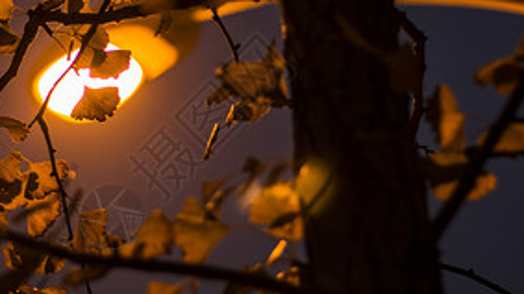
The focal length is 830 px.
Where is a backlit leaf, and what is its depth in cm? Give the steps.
Location: (447, 119)
Endpoints: (439, 85), (454, 150)
Apparent size = √((454 - 439)² + (150 - 85)²) = 67 px
Physical size ≈ 6.5 cm
Depth = focal length · physical size / apparent size = 830 · 6.5 / 67 = 80.5 cm
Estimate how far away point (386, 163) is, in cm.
87.7
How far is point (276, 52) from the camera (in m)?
0.986
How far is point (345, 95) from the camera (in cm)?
89.9
